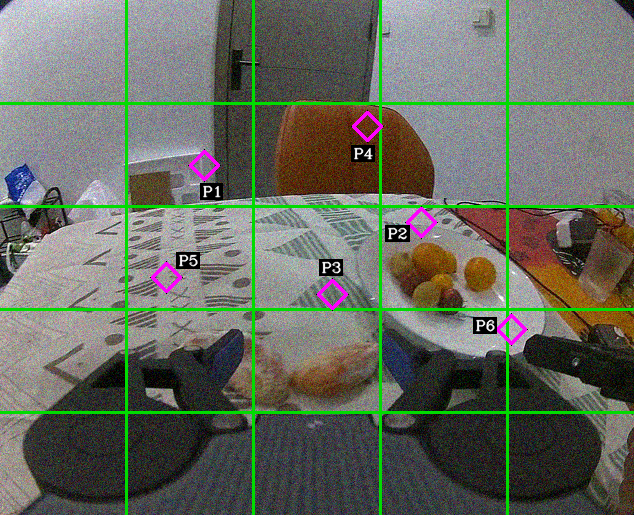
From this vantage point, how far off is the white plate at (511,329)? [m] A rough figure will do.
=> 0.24 m
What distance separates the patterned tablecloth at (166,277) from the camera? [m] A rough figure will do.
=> 0.28 m
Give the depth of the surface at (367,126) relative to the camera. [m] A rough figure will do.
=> 0.74 m
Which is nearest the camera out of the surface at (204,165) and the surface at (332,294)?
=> the surface at (332,294)
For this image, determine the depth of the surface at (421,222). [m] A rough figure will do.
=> 0.44 m
